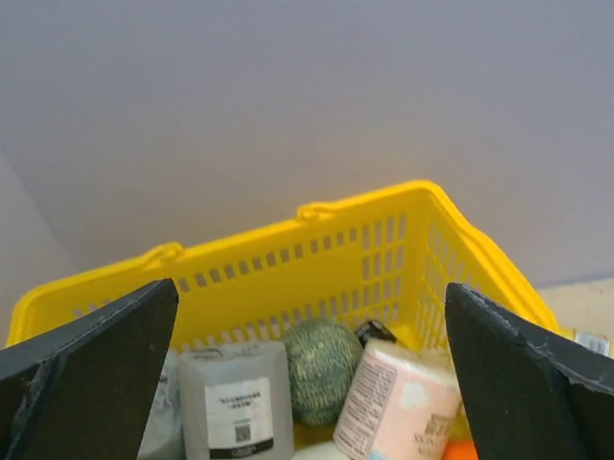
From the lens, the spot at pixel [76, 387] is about 9.3 centimetres away.
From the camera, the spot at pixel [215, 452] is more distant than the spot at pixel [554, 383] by 35.6 centimetres.
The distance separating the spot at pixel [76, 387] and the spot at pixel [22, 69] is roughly 43.5 centimetres.
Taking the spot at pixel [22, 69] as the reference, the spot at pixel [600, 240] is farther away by 19.5 centimetres.
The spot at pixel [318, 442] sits 53.0 centimetres from the camera.
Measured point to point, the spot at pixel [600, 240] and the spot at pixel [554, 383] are 65.5 centimetres apart.
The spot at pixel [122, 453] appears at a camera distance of 11.4 centimetres.
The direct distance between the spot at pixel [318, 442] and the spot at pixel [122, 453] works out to 46.0 centimetres.
